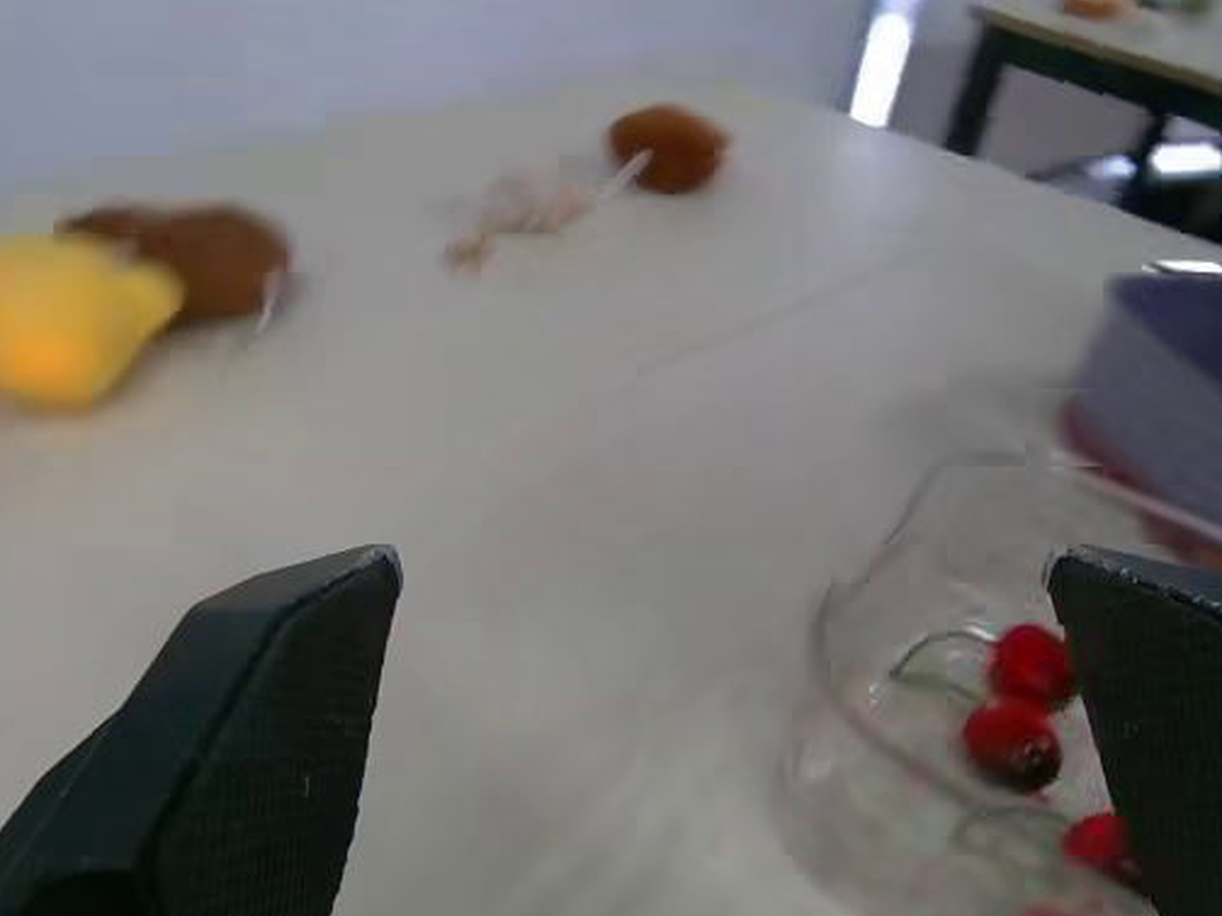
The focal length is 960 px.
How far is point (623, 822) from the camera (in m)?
0.269
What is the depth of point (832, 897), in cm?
26.0
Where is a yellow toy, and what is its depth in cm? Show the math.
Position in the image: (35, 317)
Edge pixels: (10, 395), (65, 236)
Apparent size = sqrt((65 - 10)^2 + (395 - 236)^2) = 168 px
Actual size: about 6.7 cm
Depth = focal length * actual size / apparent size = 960 * 6.7 / 168 = 38.3 cm
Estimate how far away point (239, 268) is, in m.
0.448
